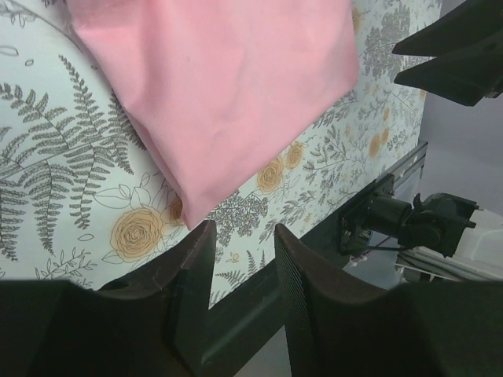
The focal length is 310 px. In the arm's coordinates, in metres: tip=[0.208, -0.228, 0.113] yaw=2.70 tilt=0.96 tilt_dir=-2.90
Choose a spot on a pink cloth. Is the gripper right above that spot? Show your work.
Pink cloth: at (218, 82)
Where the gripper would land: (139, 185)
Gap right in the image ≈ 0.057 m
Gap up in the image ≈ 0.068 m
Image right, in the arm's axes = (cos(yaw), sin(yaw)) = (cos(2.70), sin(2.70)) = (-0.904, 0.427)
Image up, in the arm's axes = (-sin(yaw), cos(yaw)) = (-0.427, -0.904)
Move = gap right * image right + gap up * image up = 0.057 * (-0.904, 0.427) + 0.068 * (-0.427, -0.904) = (-0.081, -0.037) m
New position = tip + move = (0.208, -0.228) + (-0.081, -0.037) = (0.127, -0.265) m
Distance to move = sqrt((-0.081)^2 + (-0.037)^2) = 0.089 m
Lined up (within 0.02 m)? 0.089 >= 0.02, so no
